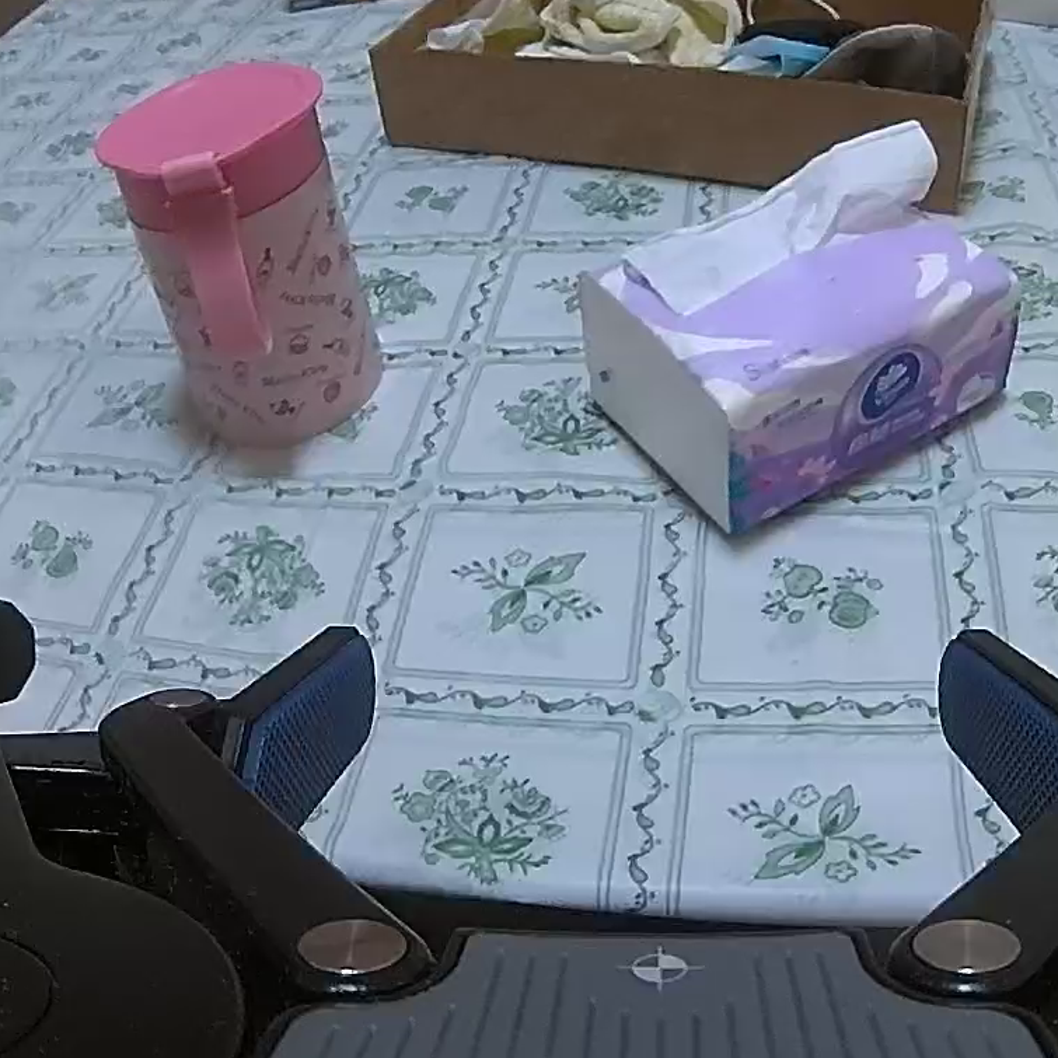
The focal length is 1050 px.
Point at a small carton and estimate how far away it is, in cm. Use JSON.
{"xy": [772, 351], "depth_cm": 33.6}
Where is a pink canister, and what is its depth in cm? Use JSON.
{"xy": [220, 160], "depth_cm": 33.4}
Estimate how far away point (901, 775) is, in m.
0.292
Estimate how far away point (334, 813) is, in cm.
28.8
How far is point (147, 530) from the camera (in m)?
0.381
